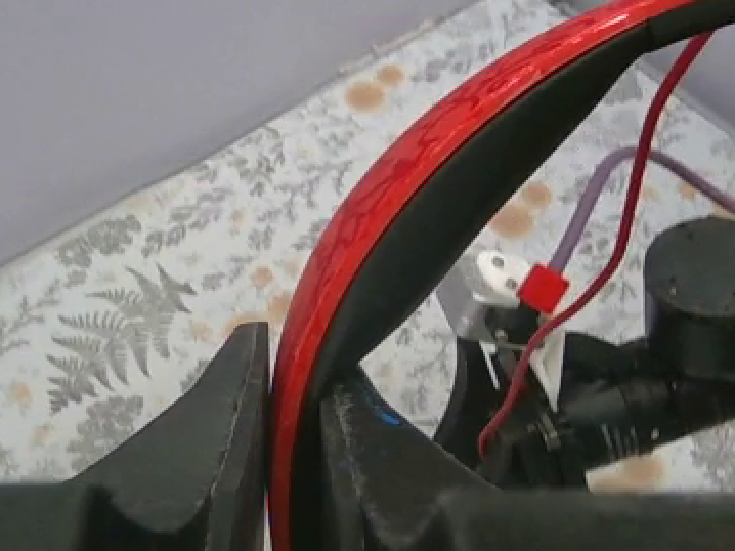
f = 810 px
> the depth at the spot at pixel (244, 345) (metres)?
approximately 0.133 metres
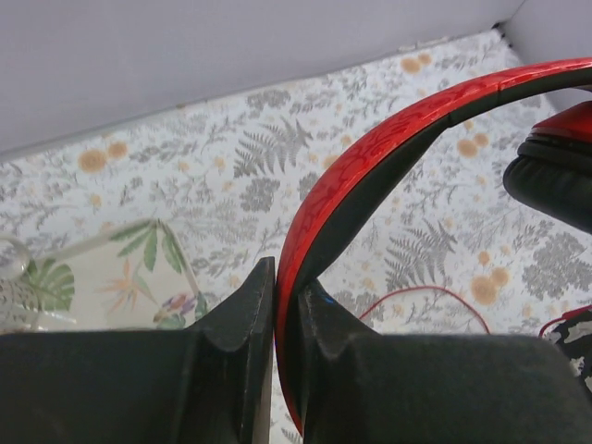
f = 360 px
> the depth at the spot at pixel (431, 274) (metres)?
approximately 0.578 metres
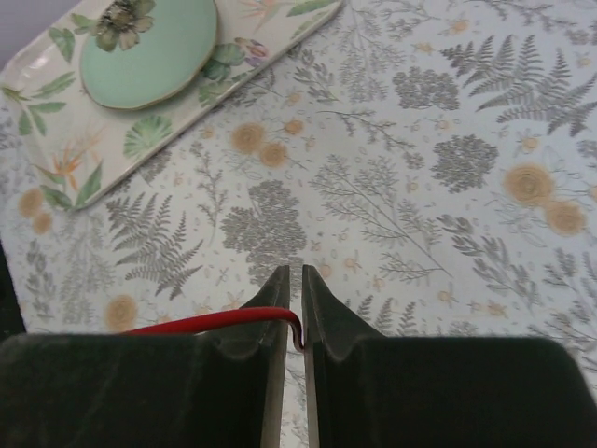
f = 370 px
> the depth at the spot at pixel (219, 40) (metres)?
approximately 0.461 metres
